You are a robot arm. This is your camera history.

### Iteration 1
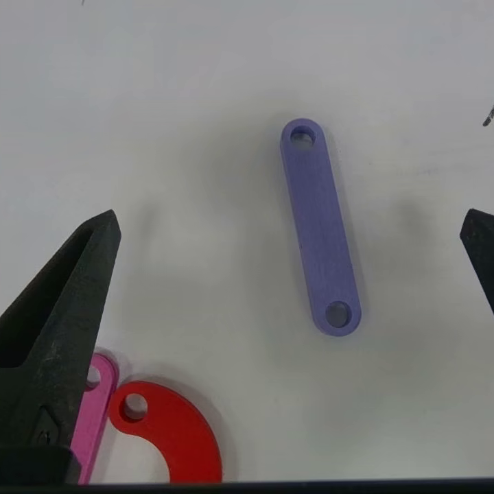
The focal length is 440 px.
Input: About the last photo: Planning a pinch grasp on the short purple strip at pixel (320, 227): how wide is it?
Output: Approx. 0.7 in.
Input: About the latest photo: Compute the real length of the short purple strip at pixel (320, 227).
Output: Approx. 3.4 in.

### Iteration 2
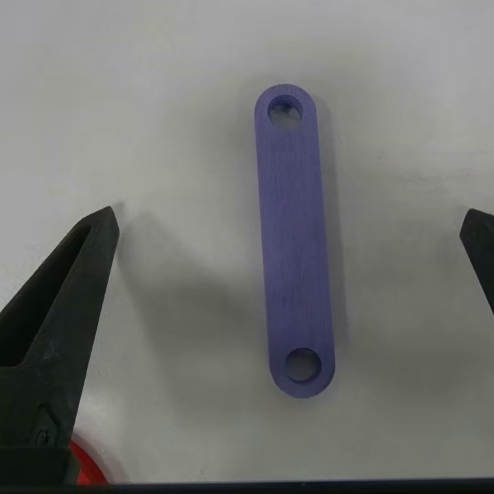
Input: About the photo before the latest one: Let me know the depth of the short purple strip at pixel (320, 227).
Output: Approx. 6.8 in.
